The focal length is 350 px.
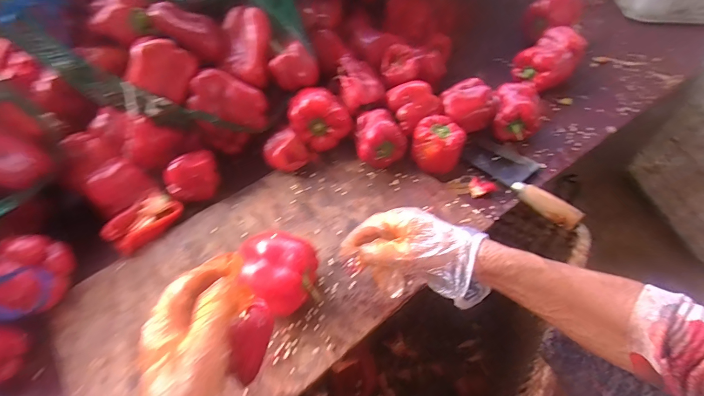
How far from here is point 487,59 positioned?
947 millimetres

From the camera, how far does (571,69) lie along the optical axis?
2.246 ft

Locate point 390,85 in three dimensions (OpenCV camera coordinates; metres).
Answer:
(0.068, -0.198, 0.614)

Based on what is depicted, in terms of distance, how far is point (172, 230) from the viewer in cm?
50.4

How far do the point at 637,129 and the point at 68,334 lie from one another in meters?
1.367

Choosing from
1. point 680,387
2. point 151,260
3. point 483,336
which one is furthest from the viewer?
point 483,336

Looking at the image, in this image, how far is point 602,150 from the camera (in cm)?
116.1

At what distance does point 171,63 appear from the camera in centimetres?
51.2

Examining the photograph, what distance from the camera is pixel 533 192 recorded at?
1.696ft

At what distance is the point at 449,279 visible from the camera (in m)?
0.337

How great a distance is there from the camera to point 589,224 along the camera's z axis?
959 millimetres

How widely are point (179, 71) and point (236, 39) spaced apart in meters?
0.102

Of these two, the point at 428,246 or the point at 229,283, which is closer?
the point at 229,283

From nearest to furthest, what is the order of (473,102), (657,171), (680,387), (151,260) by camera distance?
(680,387), (151,260), (473,102), (657,171)

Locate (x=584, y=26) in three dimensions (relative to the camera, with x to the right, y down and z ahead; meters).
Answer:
(0.538, -0.397, 0.809)

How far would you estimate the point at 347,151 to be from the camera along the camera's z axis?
620mm

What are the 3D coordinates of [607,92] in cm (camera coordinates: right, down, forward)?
(52.0, -21.5, 71.0)

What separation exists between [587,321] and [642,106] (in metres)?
0.551

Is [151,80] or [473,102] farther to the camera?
[473,102]

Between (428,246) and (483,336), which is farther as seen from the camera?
(483,336)

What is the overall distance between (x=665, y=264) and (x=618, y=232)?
0.392 ft

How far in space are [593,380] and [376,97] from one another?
1.513ft

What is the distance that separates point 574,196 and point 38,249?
1165mm
